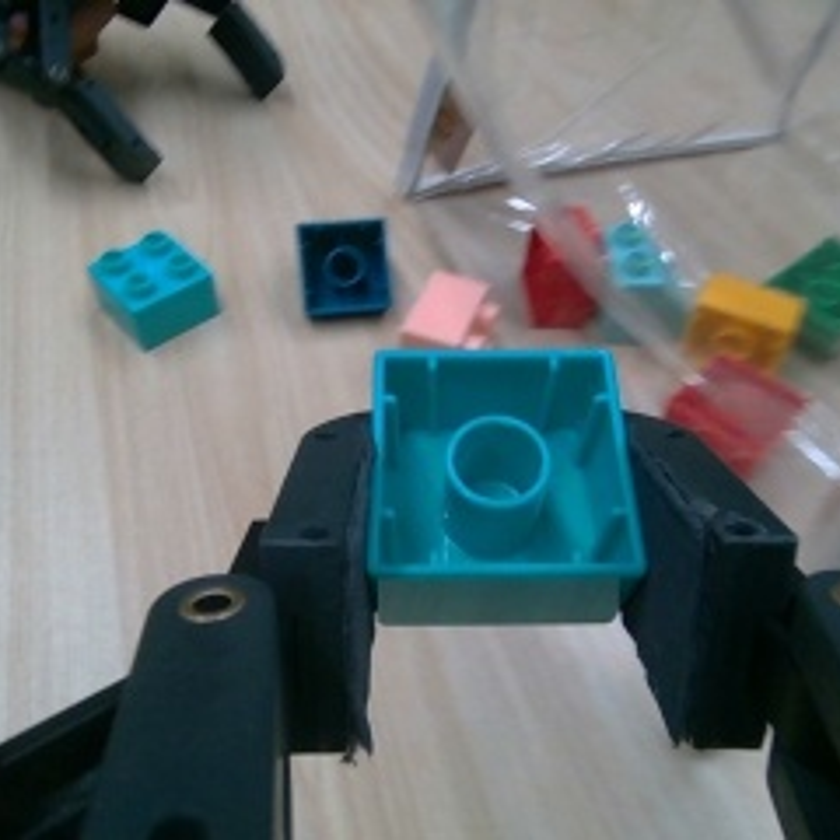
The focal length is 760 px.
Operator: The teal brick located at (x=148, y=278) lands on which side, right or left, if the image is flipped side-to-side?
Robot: right
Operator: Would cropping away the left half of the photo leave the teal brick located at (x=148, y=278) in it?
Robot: no
